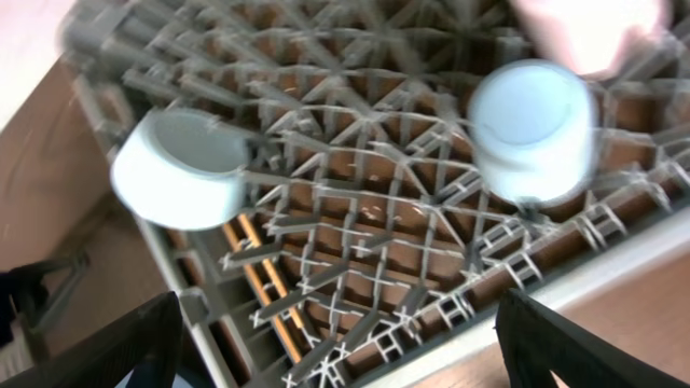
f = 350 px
[request] To line the hand up with the pale pink cup, how far left or right, and how far up or down?
Options: left by 147 millimetres and down by 72 millimetres | right by 147 millimetres and down by 72 millimetres | right by 147 millimetres and up by 72 millimetres | left by 147 millimetres and up by 72 millimetres
[reply] right by 147 millimetres and up by 72 millimetres
[request] In the direction the gripper is pointing, how far off is the pale pink cup?
Options: 159 millimetres | 34 millimetres | 16 millimetres | 74 millimetres
[reply] 159 millimetres
